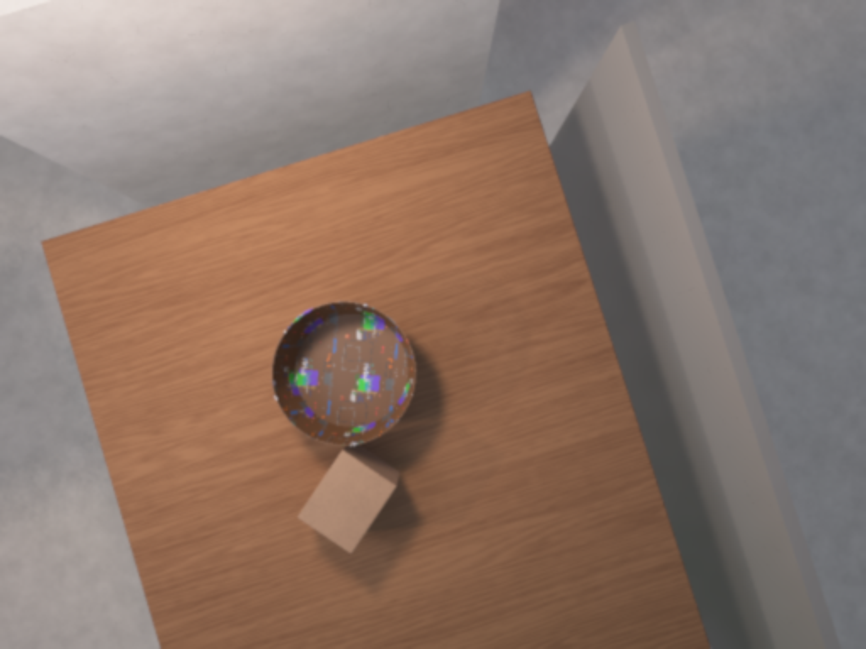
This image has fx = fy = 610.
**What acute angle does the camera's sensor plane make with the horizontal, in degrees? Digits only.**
2

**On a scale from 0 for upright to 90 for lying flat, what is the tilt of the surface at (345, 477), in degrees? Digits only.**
90

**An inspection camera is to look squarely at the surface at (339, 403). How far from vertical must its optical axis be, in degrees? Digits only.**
0

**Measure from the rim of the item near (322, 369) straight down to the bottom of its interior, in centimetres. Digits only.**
8.8

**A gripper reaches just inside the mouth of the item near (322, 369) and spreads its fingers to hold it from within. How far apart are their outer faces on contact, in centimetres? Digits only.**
19.7

